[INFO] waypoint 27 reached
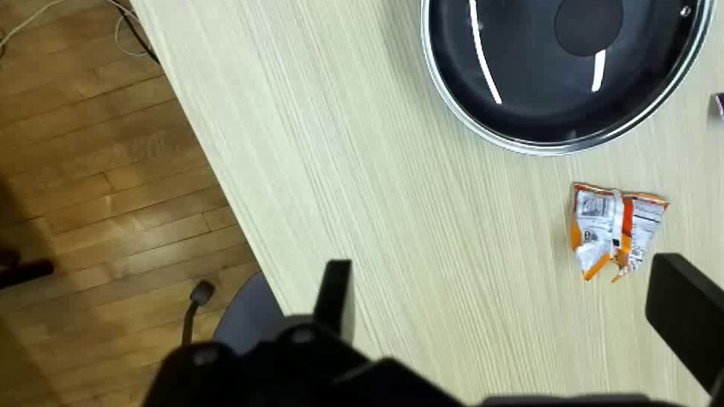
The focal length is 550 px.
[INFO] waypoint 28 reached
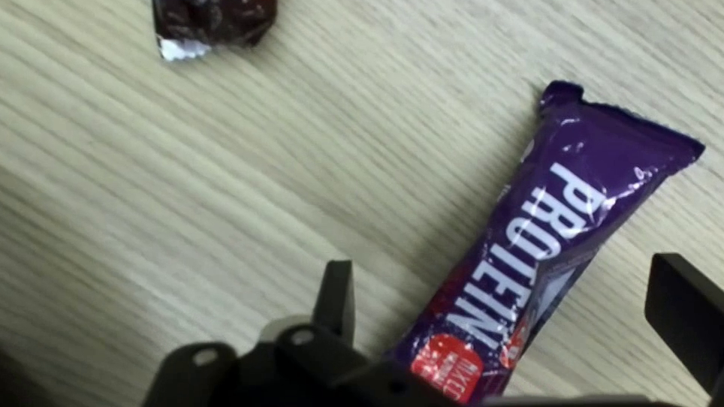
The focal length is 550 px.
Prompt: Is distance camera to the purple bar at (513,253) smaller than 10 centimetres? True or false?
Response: False

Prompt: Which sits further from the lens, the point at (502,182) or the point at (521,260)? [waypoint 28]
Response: point at (502,182)

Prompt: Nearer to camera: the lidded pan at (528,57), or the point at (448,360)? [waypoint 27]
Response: lidded pan at (528,57)

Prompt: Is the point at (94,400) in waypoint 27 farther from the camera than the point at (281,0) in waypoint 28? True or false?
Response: True

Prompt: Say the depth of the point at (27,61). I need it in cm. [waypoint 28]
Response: 17.3

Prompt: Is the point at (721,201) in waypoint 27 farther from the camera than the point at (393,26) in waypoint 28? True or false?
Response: True

